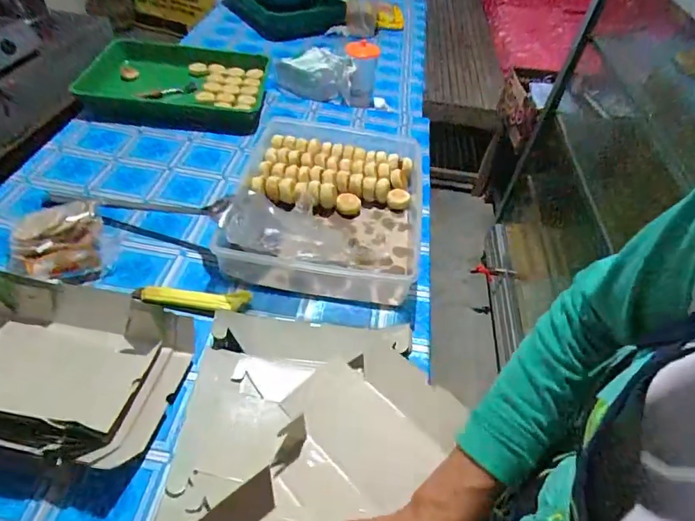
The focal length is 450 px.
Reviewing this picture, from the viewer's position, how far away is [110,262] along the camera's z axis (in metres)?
0.63

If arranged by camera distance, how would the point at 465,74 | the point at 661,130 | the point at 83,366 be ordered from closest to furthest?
the point at 83,366, the point at 661,130, the point at 465,74

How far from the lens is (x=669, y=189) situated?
1.49 m

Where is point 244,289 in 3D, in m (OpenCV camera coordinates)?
(-0.143, 0.040, 0.630)

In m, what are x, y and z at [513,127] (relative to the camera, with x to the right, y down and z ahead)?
(0.555, -0.445, 1.519)

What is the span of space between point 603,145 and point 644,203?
0.26m

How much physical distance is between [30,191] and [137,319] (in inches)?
13.86

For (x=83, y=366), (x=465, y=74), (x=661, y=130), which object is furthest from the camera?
(x=465, y=74)

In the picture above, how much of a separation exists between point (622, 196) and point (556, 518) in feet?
4.97

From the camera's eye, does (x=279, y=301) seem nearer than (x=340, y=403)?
No

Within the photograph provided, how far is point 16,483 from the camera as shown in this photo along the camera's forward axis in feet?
1.42

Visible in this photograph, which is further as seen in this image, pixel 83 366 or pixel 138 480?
pixel 83 366

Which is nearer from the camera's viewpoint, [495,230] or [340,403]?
[340,403]

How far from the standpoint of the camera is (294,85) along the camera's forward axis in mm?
1017

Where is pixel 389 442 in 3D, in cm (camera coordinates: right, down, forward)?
(4.5, 19.6, 48.9)

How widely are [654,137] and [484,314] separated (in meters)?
0.77

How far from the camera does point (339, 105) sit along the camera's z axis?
1.01 m

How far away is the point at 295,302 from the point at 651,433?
47.4 cm

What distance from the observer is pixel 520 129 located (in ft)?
4.98

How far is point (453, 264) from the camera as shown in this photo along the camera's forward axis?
1598mm

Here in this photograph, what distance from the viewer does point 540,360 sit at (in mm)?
371

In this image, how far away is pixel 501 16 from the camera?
82.12 inches

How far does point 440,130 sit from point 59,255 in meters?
1.42
